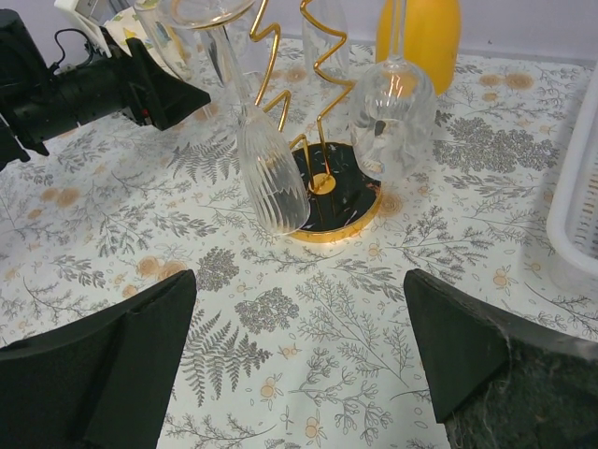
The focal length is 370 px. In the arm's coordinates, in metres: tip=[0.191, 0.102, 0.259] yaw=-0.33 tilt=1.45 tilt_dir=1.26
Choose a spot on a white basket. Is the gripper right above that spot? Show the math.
White basket: at (580, 210)
Where the gripper would land: (349, 387)
Gap right in the picture: about 0.276 m
Gap up in the picture: about 0.178 m
Picture right, in the arm's axes = (cos(yaw), sin(yaw)) = (cos(-0.33), sin(-0.33)) = (0.946, -0.324)
Picture up, in the arm's axes = (-sin(yaw), cos(yaw)) = (0.324, 0.946)
Move = gap right * picture right + gap up * picture up = 0.276 * (0.946, -0.324) + 0.178 * (0.324, 0.946) = (0.319, 0.079) m
New position = tip + move = (0.191, 0.102) + (0.319, 0.079) = (0.510, 0.181) m
Length of the move = sqrt(0.319^2 + 0.079^2) = 0.329 m
Lined up (within 0.02 m)? 0.329 >= 0.02, so no
